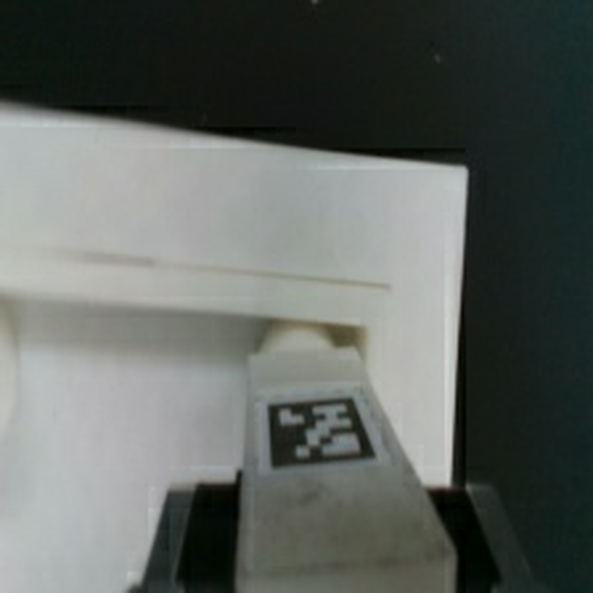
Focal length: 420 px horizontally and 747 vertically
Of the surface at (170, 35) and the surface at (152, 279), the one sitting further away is the surface at (170, 35).
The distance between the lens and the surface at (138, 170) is 11.6 cm.
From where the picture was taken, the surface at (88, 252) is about 11.8 cm away.
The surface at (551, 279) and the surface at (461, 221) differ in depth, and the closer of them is the surface at (461, 221).
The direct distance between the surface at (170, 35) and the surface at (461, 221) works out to 10.0 cm.
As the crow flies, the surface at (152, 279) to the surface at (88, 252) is 1.8 cm.
